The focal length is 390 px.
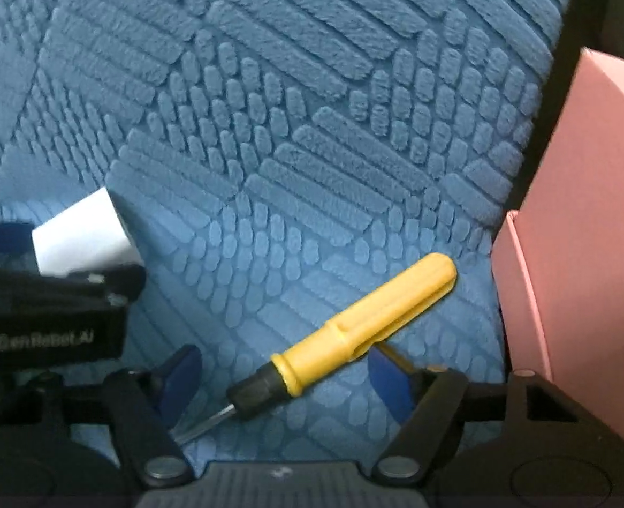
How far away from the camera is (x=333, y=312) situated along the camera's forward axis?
0.586 feet

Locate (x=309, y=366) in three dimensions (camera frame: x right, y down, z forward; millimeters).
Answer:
(-1, 44, 150)

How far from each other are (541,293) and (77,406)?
0.163m

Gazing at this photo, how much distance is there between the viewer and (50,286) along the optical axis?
0.364 feet

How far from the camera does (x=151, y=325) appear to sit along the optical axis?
0.177 metres

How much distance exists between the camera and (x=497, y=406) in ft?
0.273

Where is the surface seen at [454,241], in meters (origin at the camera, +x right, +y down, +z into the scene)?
(0.071, -0.006, 0.186)

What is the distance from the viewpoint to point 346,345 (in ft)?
0.507

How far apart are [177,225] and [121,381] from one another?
134 mm

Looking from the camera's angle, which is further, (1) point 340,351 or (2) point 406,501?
(1) point 340,351

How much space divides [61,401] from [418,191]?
16.1 centimetres

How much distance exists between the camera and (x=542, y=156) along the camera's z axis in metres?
0.148

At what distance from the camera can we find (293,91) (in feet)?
0.479

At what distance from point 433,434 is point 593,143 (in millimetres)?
106

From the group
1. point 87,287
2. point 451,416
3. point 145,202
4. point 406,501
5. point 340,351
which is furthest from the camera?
point 145,202

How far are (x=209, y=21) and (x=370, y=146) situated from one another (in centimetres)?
8.3

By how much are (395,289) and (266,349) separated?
63mm

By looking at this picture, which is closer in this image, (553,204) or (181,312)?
(553,204)

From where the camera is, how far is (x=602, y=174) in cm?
9.9

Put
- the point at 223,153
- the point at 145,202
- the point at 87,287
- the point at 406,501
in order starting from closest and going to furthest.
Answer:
the point at 406,501 < the point at 87,287 < the point at 223,153 < the point at 145,202

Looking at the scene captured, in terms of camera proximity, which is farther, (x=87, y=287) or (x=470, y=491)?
(x=87, y=287)

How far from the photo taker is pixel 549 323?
5.15 inches

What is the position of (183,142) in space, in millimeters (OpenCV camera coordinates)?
(-59, -52, 171)
